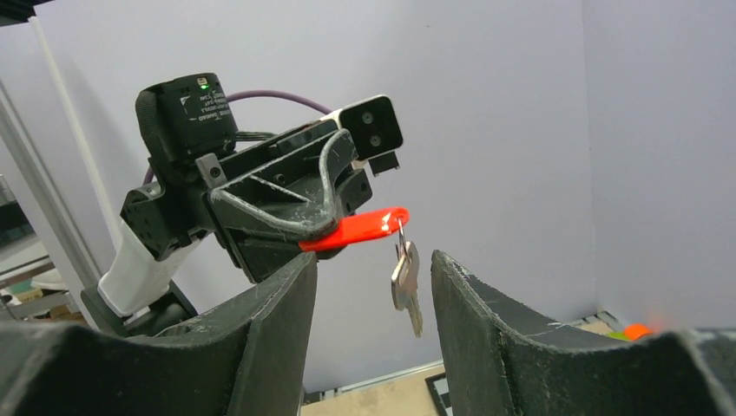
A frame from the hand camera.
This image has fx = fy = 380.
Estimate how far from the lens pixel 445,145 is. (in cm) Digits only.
76.3

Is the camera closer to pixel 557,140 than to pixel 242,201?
No.

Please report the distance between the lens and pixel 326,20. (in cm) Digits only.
68.1

